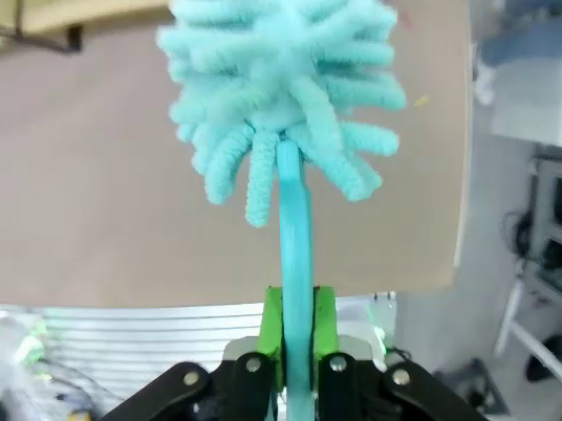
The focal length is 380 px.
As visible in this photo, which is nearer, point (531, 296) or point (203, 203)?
point (203, 203)

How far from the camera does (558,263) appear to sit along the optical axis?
1.398 m

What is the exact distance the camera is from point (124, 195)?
0.551m

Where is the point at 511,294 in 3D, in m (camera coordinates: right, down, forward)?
(1.165, 0.428, 1.647)

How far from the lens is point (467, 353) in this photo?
68.22 inches

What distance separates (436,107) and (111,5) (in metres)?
0.475

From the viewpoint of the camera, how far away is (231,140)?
12.0 cm

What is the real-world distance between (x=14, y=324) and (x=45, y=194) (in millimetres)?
460

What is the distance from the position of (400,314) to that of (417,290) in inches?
43.47

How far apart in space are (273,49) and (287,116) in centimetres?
2.0

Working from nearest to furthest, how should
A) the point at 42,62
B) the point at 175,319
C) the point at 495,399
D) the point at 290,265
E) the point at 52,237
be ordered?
the point at 290,265 → the point at 42,62 → the point at 52,237 → the point at 175,319 → the point at 495,399

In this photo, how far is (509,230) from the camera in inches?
61.07

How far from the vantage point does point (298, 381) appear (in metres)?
0.119

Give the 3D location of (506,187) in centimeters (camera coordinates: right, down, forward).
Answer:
(101.0, -10.5, 149.1)

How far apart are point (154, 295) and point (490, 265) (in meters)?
1.562

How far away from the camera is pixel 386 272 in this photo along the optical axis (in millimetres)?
611

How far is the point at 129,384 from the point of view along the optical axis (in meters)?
0.808

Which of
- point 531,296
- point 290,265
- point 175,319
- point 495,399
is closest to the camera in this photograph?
point 290,265

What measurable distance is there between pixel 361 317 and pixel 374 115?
439 mm

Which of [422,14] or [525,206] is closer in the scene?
[422,14]

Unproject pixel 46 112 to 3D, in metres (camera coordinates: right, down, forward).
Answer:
(-0.371, -0.155, 0.507)

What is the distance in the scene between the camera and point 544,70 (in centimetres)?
103.7

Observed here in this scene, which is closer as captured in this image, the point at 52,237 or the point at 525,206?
the point at 52,237
